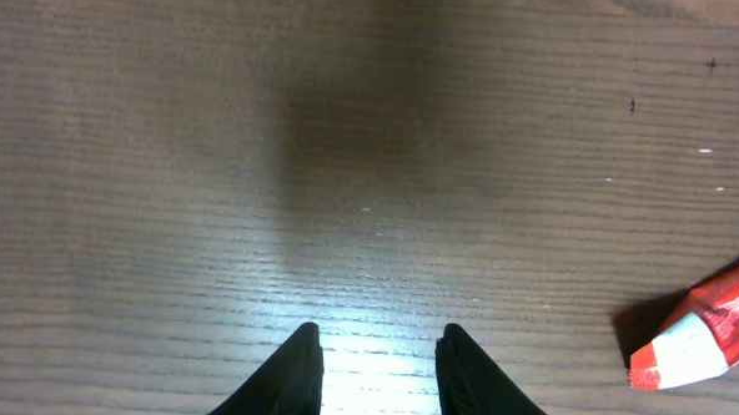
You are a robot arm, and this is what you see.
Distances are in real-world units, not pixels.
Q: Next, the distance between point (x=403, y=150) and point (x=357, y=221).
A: ~3 centimeters
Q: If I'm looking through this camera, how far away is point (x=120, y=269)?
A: ~16 centimeters
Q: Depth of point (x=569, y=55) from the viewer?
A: ~16 centimeters
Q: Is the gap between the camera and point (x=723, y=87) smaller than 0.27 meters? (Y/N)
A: Y
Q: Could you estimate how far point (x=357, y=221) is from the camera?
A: ~16 centimeters
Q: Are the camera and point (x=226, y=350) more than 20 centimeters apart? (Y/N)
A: N
